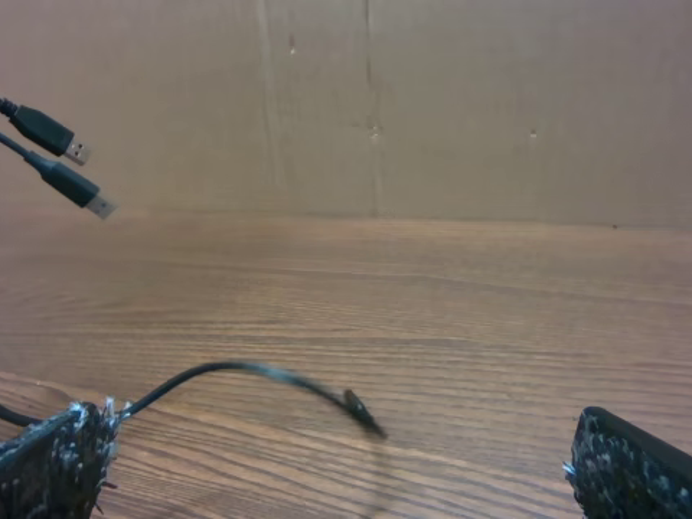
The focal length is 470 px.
Given 25 in, is the spot at pixel (x=609, y=268) nearer the camera than that? Answer in JSON.
Answer: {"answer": true}
Find the distance between the spot at pixel (x=575, y=394) and the spot at pixel (x=327, y=159). Answer in inches. Answer in JSON.
Answer: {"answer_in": 16.8}
The spot at pixel (x=551, y=52) to the spot at pixel (x=353, y=84), how far, in inches? Answer in JSON.
Answer: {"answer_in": 9.0}
is the spot at pixel (x=433, y=426) more distant from the lens than the spot at pixel (x=551, y=52)
Answer in JSON.
Answer: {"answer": false}
please estimate depth for the spot at pixel (x=575, y=394)
Answer in inches. Answer in JSON.
Answer: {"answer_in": 13.1}
Find the depth of the spot at pixel (x=121, y=428). Answer in inches. Answer in JSON.
Answer: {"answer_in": 13.4}
How far is the spot at pixel (x=327, y=159) from me, looking through this camera, in inches? Answer in JSON.
Answer: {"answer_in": 25.0}
